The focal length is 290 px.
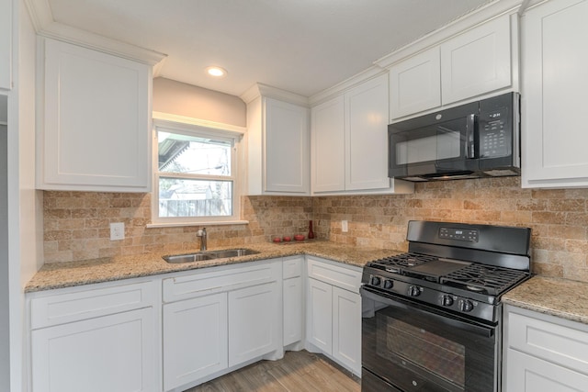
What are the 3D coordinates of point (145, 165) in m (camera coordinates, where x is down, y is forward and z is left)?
(-0.21, 2.01, 1.04)

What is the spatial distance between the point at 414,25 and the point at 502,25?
0.44 m

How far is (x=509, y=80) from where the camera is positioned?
1.52 meters

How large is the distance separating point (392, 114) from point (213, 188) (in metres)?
1.71

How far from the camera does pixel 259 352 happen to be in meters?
2.26

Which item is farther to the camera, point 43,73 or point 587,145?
point 43,73

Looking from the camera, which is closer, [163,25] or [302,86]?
[163,25]

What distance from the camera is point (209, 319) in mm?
2025

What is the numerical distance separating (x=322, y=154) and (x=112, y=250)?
1.94 metres

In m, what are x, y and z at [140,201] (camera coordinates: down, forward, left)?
(0.04, 2.31, 1.23)

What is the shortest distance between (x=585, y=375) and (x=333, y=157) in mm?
2036

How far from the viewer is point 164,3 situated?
151cm

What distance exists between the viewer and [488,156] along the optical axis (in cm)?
156

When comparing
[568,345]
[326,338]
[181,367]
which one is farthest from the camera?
[326,338]

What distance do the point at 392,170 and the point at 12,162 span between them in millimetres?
2139

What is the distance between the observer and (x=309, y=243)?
2893mm

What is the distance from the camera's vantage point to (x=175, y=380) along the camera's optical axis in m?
1.89

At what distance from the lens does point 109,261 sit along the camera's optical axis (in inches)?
79.8

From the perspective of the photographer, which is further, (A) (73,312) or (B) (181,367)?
(B) (181,367)

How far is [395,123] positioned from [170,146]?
1.87m

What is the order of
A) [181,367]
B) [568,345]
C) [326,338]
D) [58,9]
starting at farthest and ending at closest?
1. [326,338]
2. [181,367]
3. [58,9]
4. [568,345]

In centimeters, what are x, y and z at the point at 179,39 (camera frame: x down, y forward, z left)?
(-100, 184, 73)

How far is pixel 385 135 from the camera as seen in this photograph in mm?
2211
